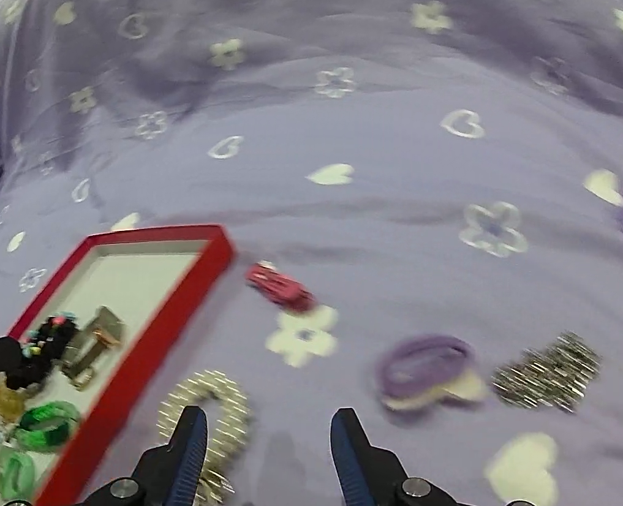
Please report the distance between the lens and the spot at [517, 132].
Options: 30.5 cm | 17.4 cm
30.5 cm
Is the spot at [550, 265] nearer the camera than the spot at [87, 302], or is it the reverse?
Options: the spot at [87, 302] | the spot at [550, 265]
the spot at [550, 265]
Am I right that the spot at [519, 50] is closer to the camera than the spot at [60, 430], or not?
Options: Yes | No
No
How far does the spot at [519, 50] sit from the spot at [56, 302]?
Options: 119.0 cm | 81.9 cm | 38.8 cm | 56.4 cm
56.4 cm
Could you estimate how far the spot at [274, 92] is from the camera?
Options: 105.0 cm | 41.6 cm | 66.1 cm | 26.2 cm
41.6 cm
The spot at [60, 430] is how far from the spot at [87, 302]?
Options: 23.8 cm | 15.6 cm | 10.2 cm
15.6 cm
Looking at this photo, what's the depth of the spot at [56, 302]?
Options: 67.2 cm | 33.3 cm
33.3 cm
How far is it from the spot at [550, 265] over to the spot at [517, 132]?
Options: 68.3 cm | 7.8 cm | 33.2 cm | 16.1 cm
16.1 cm
